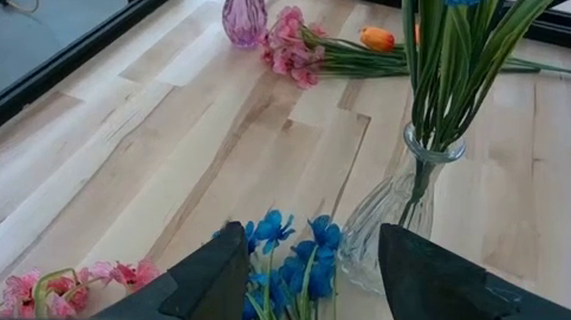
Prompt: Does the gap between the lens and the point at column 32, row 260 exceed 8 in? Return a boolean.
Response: True

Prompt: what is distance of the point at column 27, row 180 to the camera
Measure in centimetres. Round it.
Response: 36

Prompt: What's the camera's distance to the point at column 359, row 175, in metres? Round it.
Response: 0.38

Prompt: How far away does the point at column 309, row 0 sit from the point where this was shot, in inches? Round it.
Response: 25

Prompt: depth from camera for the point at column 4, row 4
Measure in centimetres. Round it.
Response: 227

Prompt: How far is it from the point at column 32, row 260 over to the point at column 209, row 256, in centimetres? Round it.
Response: 30

